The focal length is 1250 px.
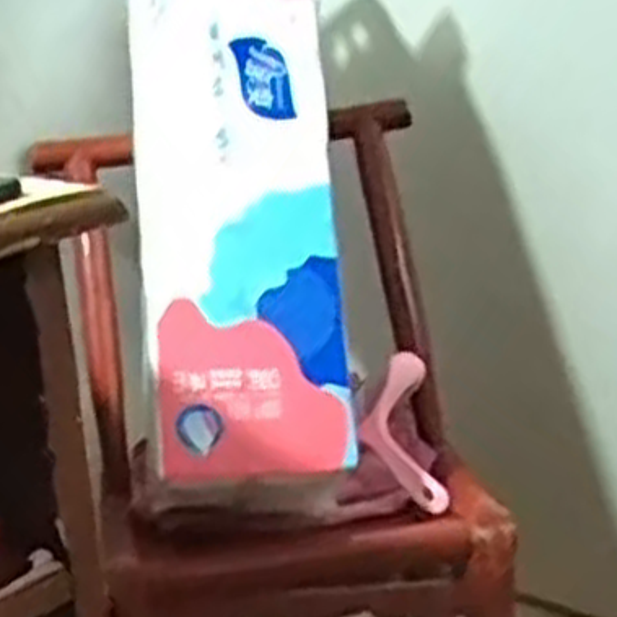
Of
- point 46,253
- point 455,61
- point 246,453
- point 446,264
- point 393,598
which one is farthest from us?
point 446,264

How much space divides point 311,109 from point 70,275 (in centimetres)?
29.9

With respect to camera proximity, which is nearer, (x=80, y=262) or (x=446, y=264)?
(x=80, y=262)

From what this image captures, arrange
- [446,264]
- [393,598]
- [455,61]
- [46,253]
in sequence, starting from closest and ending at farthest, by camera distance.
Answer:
1. [46,253]
2. [393,598]
3. [455,61]
4. [446,264]

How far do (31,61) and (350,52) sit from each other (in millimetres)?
406

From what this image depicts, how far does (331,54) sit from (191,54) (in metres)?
0.399

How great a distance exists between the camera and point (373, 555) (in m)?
1.157

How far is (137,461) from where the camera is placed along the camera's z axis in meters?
1.224

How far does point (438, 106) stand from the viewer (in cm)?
142.4

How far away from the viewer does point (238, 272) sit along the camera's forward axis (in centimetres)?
110.6

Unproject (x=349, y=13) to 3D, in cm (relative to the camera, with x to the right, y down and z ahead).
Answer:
(4.5, -33.9, 147.6)

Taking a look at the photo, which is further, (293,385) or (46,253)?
(293,385)

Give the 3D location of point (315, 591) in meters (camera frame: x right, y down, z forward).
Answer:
(0.007, 0.268, 1.171)

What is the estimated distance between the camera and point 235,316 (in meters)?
1.102

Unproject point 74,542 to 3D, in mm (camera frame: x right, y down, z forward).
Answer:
(-171, 171, 891)

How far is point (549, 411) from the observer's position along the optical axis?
155.0 centimetres

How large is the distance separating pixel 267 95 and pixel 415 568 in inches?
18.08

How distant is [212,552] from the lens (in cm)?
114.3

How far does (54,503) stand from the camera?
0.884 metres

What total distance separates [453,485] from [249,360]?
23.3 centimetres

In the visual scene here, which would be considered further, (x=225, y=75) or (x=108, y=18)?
(x=108, y=18)

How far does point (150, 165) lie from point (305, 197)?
145 mm

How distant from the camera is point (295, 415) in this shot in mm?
1088
